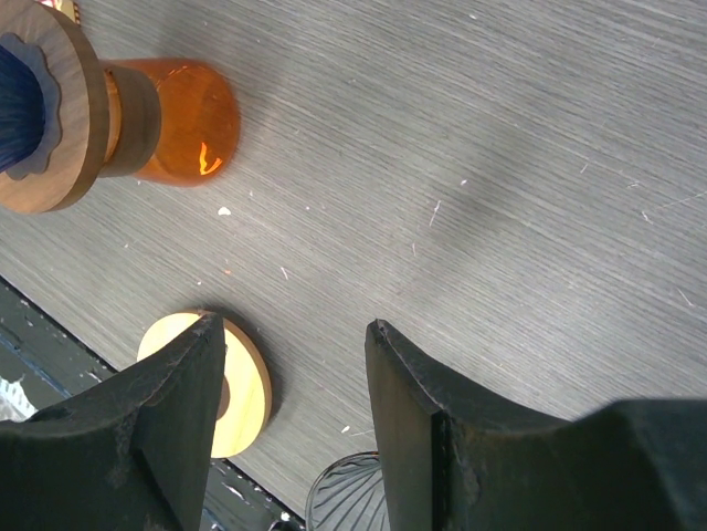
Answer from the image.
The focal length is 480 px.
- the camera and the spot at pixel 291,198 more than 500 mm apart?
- no
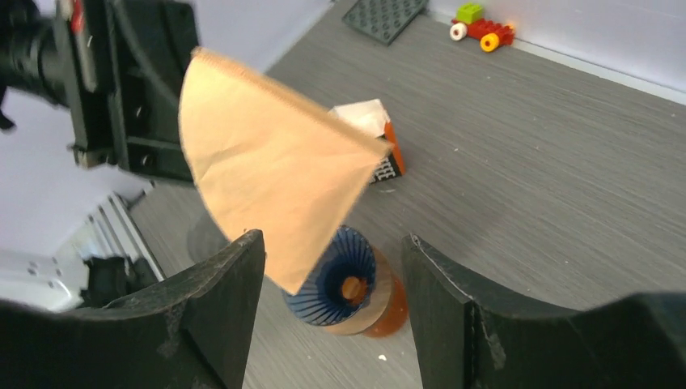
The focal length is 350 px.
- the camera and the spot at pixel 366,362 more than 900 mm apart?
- no
